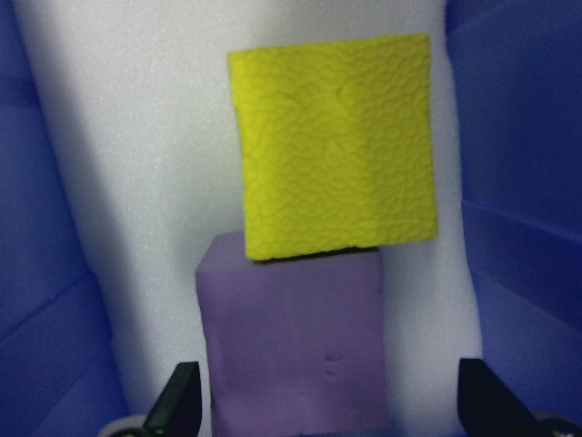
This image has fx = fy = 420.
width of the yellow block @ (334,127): 2.2 inches.
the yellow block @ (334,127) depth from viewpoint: 4.8 inches.
